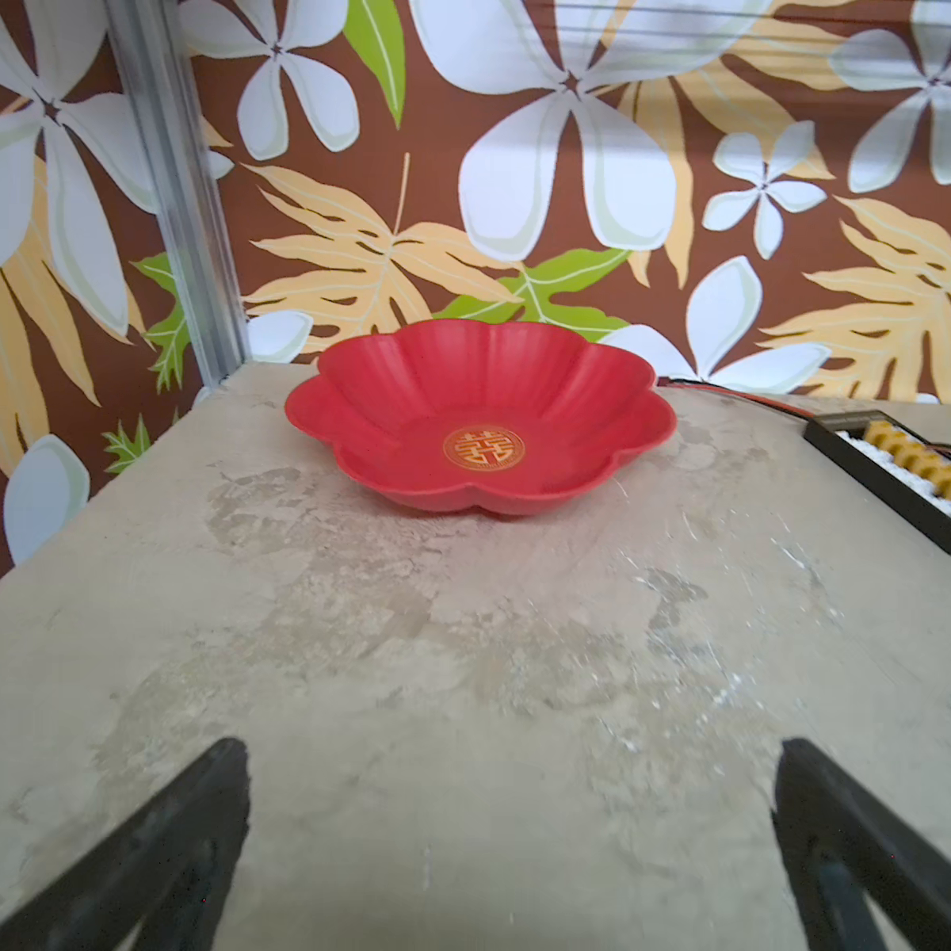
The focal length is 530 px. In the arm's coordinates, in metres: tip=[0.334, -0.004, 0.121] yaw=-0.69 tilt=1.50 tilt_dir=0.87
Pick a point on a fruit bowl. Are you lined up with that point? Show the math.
Fruit bowl: at (478, 429)
Where the gripper would land if lowered straight down: below the image
Offset right in the image ≈ -0.017 m
Offset up in the image ≈ 0.324 m
Image right, in the arm's axes = (cos(yaw), sin(yaw)) = (cos(-0.69), sin(-0.69)) = (0.771, -0.637)
Image up, in the arm's axes = (-sin(yaw), cos(yaw)) = (0.637, 0.771)
Move = offset right × image right + offset up × image up = -0.017 × (0.771, -0.637) + 0.324 × (0.637, 0.771) = (0.193, 0.261) m
New position = tip + move = (0.334, -0.004) + (0.193, 0.261) = (0.527, 0.257) m
Length of the move = √(0.193² + 0.261²) = 0.325 m
Lined up (within 0.02 m)? 0.325 ≥ 0.02, so no
